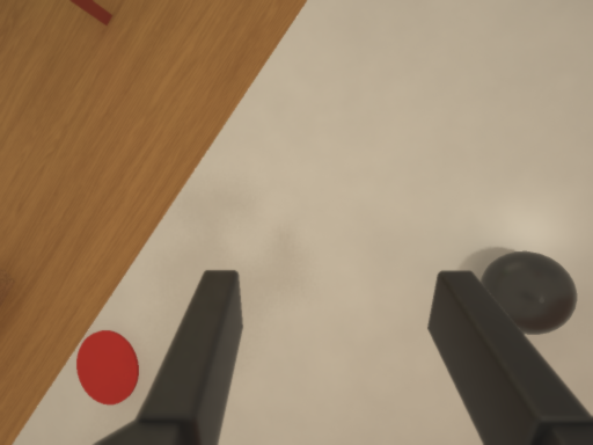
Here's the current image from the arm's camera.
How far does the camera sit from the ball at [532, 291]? roughly 0.262 m
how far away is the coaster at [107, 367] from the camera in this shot roughly 0.438 m
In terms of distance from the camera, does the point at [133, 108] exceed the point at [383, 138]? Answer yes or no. yes
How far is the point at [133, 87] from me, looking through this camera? roughly 1.515 m
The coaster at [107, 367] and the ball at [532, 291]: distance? roughly 0.462 m
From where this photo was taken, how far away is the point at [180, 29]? roughly 1.456 m
